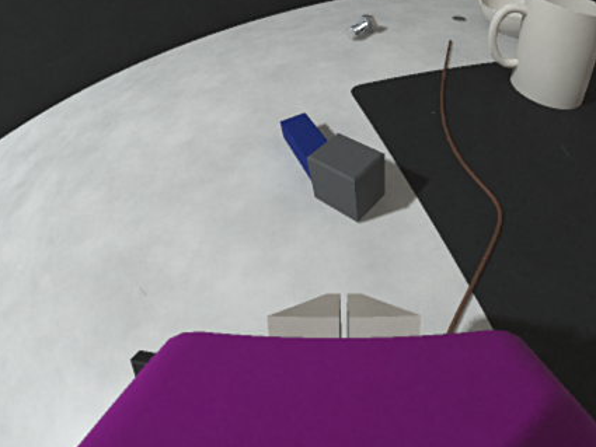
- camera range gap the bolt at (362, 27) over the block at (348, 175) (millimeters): 210
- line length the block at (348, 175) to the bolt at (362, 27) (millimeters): 319
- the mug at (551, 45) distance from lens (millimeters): 240
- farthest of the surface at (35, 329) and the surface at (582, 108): surface at (582, 108)
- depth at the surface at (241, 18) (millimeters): 549
